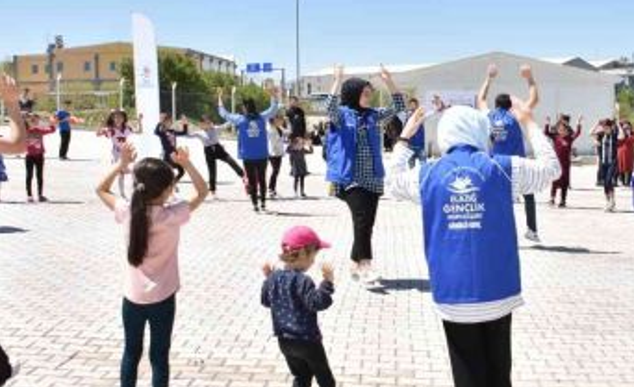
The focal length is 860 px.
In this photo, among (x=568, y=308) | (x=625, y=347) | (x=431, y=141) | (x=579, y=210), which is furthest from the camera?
(x=431, y=141)

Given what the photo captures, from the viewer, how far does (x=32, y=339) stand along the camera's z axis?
22.5 ft

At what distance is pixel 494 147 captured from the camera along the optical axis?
33.9 feet

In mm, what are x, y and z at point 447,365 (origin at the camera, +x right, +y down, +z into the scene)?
(916, 1197, 6009)

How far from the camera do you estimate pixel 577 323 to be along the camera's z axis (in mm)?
7218

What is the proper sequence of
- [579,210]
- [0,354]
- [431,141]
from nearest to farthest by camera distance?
[0,354], [579,210], [431,141]

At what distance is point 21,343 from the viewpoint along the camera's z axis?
22.2 feet

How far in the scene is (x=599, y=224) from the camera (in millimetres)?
13982

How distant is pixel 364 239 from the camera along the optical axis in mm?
8433

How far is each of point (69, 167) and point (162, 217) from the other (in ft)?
65.0

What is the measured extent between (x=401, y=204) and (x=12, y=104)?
1224cm

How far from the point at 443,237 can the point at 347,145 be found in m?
3.81

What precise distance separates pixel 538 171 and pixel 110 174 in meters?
2.36

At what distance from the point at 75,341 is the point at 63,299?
60.2 inches

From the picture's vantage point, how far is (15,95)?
16.6 feet

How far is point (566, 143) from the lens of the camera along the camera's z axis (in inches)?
697

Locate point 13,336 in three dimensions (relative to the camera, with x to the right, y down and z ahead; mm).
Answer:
(-2244, 1055, 6978)

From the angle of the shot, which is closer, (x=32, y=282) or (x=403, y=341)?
(x=403, y=341)

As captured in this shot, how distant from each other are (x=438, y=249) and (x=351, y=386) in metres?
1.64

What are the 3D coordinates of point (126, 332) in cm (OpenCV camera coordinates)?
(-97, 72, 476)

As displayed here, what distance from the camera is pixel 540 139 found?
14.1 ft

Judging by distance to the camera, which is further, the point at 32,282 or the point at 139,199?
the point at 32,282
